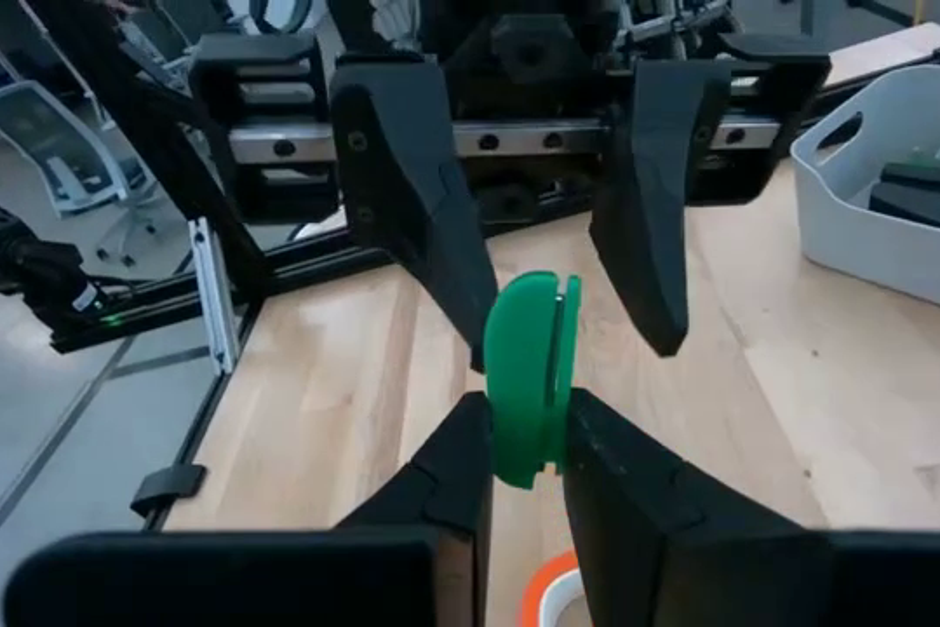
Operator: How far should the jaws open to grab the small green stapler remover?
Robot: I'd put it at 0.015 meters.
Operator: Camera-to-small green stapler remover range?
Robot: Somewhere near 0.099 meters.
Operator: What's the real length of the small green stapler remover, longest dimension?
Robot: Approximately 0.039 meters.
